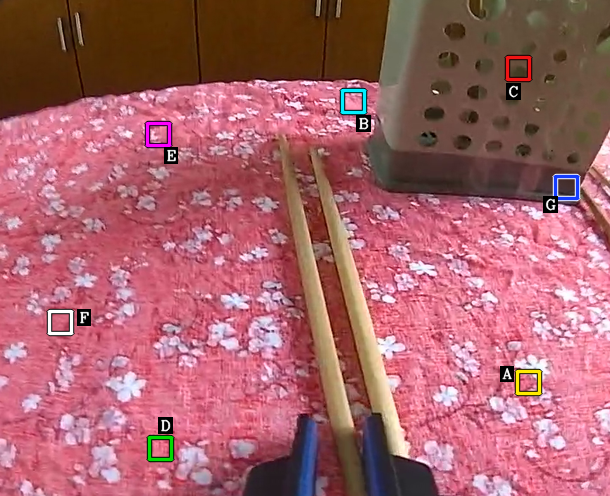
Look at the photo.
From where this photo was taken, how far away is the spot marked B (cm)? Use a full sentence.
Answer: From the viewpoint of this photo, the spot marked B is 30.3 cm away.
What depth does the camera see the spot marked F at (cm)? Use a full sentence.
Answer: Measured from the camera, the spot marked F is 15.3 cm away.
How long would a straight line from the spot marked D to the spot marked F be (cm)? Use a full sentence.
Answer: The segment joining the spot marked D and the spot marked F has a length of 7.2 cm.
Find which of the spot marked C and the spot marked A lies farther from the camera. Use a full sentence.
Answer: Of the spot marked C and the spot marked A, the one sitting further away is the spot marked C.
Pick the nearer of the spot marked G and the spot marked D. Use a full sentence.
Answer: Looking at the spot marked G and the spot marked D, what sits nearer the lens is the spot marked D.
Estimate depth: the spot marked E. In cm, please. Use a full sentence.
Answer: The spot marked E lies at roughly 26.4 cm from the camera.
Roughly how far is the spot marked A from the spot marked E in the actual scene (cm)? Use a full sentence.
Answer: distance from the spot marked A to the spot marked E is roughly 24.9 cm
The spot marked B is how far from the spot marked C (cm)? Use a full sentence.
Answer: Measured in 3D, the distance from the spot marked C to the spot marked B is 14.6 cm.
